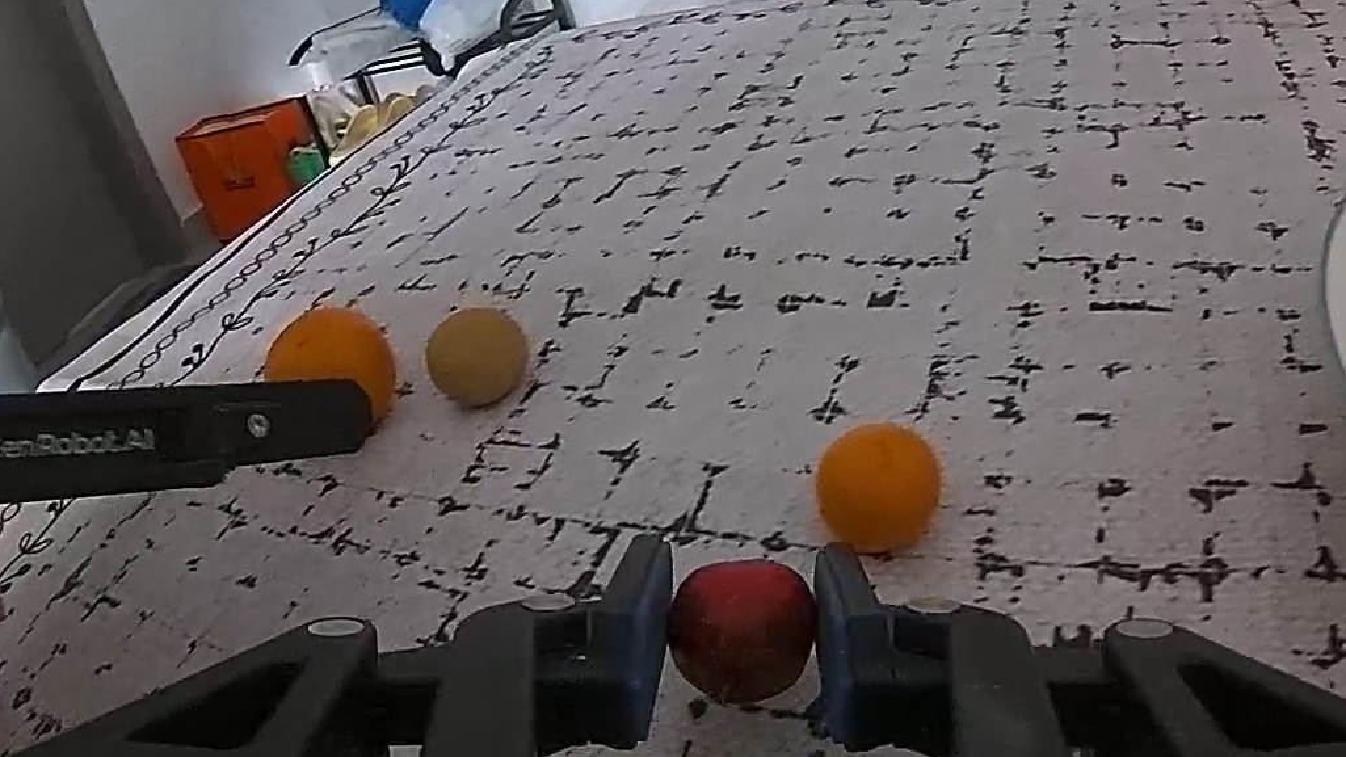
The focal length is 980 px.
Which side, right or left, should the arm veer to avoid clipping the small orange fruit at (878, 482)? left
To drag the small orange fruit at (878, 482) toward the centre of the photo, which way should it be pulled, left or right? left
